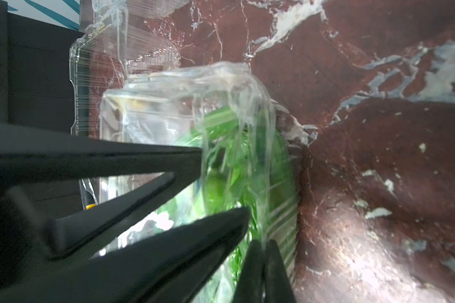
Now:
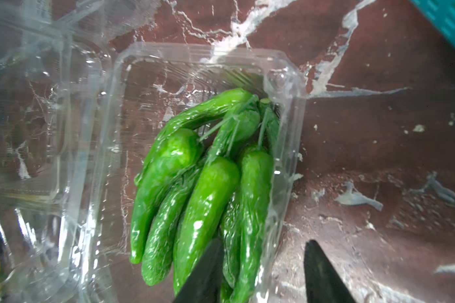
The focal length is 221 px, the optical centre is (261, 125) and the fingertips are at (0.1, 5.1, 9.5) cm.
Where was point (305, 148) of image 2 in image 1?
[400, 175]
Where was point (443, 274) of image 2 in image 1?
out of view
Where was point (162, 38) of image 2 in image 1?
[219, 10]
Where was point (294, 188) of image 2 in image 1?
[376, 226]
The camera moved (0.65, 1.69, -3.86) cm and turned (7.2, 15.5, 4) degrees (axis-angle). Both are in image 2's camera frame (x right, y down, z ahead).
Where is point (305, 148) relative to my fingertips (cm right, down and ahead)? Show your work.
In image 1: (400, 175)
Lens distortion: small
Corrected for the turn = (400, 175) rotated by (-7.2, -15.5, -4) degrees = (334, 190)
Parallax in y = 190 − 148 = 42 px
Pixels from centre = 190 − 125 = 65 px
Depth = (focal length × move down − pixels from centre × move ahead) ÷ parallax = (221 × 1.69 − 65 × (-3.86)) ÷ 42 = (373.49 − (-250.9)) ÷ 42 = 624.39 ÷ 42 = 14.9 cm
Right of the camera ≈ 3.0 cm
Down from the camera ≈ 1.4 cm
Offset = (right, down, depth) − fingertips = (3.0, 1.4, 14.9) − (0.1, 5.1, 9.5) = (2.9, -3.7, 5.4) cm
Between the fingers? no
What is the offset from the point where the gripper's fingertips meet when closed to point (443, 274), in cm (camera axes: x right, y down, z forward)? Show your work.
In image 1: out of view, so can't triangulate
Depth ≈ 11.6 cm
Right of the camera ≈ 9.6 cm
Down from the camera ≈ 7.3 cm
Offset = (right, down, depth) − fingertips = (9.6, 7.3, 11.6) − (0.1, 5.1, 9.5) = (9.5, 2.2, 2.1) cm
Between the fingers? no
